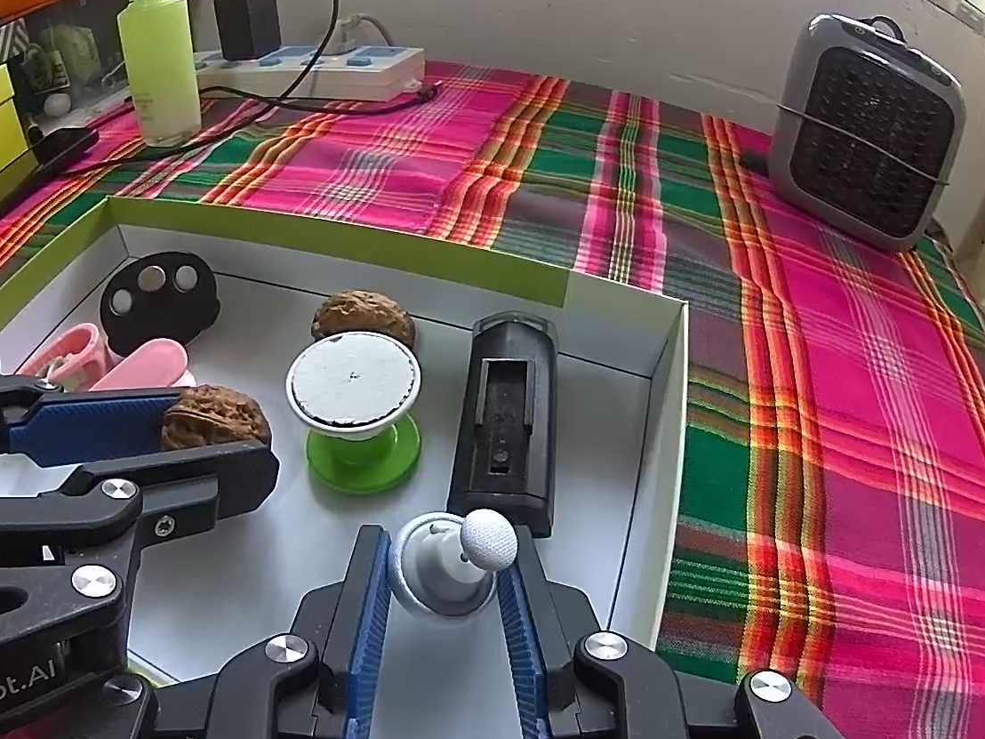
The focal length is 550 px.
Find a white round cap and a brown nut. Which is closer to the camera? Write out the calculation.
White round cap: pixel (488, 538), depth ≈ 9.9 cm
Brown nut: pixel (350, 309), depth ≈ 15.6 cm
Compare the depths: 9.9 < 15.6
Closer: white round cap
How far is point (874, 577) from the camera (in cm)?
12.7
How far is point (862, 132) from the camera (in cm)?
21.2
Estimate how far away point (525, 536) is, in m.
0.11
